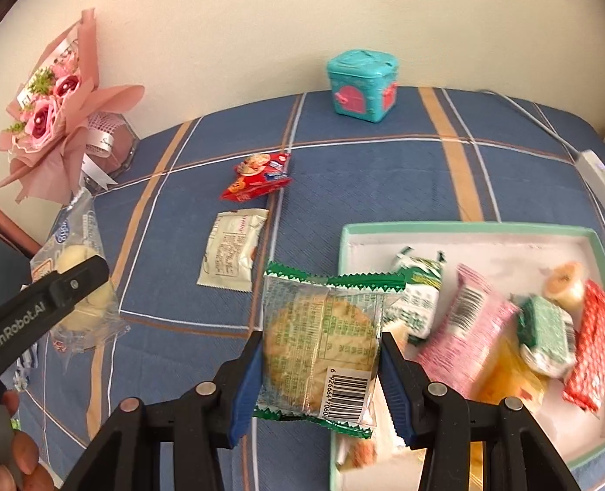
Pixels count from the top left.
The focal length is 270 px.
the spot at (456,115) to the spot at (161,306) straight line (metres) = 0.458
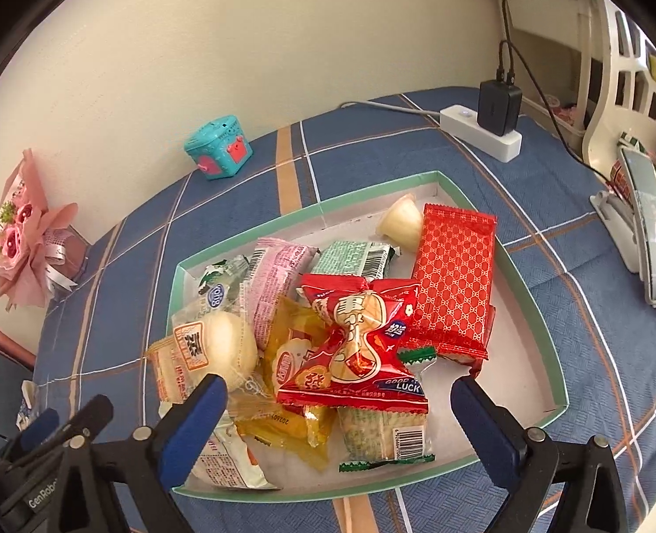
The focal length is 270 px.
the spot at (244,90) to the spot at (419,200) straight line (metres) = 0.376
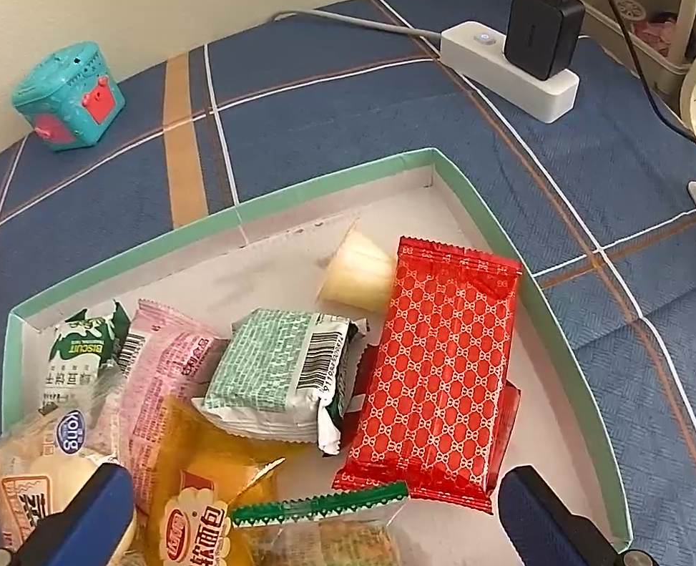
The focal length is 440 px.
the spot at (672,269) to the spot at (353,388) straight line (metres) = 0.217
